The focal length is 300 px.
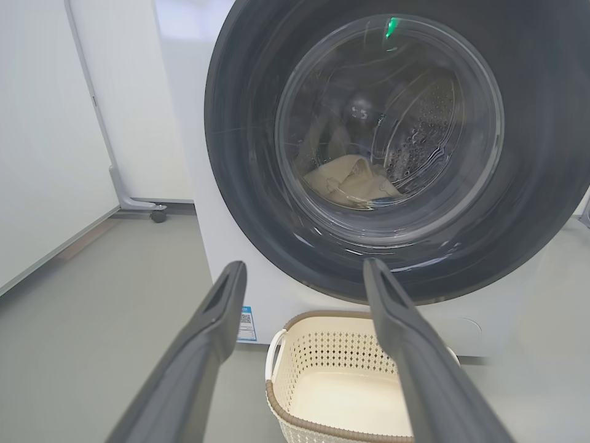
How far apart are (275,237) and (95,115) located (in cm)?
94.5

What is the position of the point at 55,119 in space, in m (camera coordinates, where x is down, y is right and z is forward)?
(-0.308, -0.719, 0.902)

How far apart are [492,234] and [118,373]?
2.252 ft

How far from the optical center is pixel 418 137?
19.12 inches

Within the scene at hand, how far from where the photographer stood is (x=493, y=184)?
0.426 metres

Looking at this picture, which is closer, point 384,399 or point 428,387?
point 428,387

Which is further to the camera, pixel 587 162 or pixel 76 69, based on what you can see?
pixel 76 69

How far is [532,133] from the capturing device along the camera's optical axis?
0.379m

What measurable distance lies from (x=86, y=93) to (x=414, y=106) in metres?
1.058

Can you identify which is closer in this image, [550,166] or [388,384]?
[550,166]

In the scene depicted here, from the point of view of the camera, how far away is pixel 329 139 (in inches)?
20.16

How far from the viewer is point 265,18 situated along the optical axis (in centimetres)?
38.8

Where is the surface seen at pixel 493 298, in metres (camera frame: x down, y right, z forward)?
(0.141, 0.367, 0.533)

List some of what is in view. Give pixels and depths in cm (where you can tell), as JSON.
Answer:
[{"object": "basket", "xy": [349, 398], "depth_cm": 56.1}, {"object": "glass", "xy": [349, 181]}]

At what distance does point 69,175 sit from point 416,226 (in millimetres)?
1058

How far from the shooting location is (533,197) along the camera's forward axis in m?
0.393

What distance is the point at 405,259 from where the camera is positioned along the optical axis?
489mm

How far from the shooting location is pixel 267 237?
514 mm
